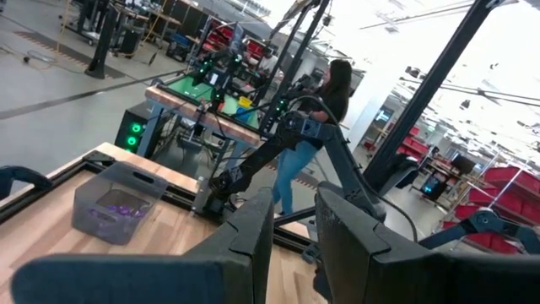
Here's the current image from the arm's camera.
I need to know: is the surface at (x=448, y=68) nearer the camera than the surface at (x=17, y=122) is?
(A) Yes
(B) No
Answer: (A)
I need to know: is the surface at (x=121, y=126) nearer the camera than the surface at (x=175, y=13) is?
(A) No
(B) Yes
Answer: (B)
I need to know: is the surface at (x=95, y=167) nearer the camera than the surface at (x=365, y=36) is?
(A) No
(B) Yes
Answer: (B)
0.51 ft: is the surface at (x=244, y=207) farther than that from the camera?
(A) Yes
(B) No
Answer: (B)
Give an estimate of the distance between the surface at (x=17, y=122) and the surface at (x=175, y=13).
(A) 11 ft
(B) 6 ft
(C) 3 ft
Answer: (A)
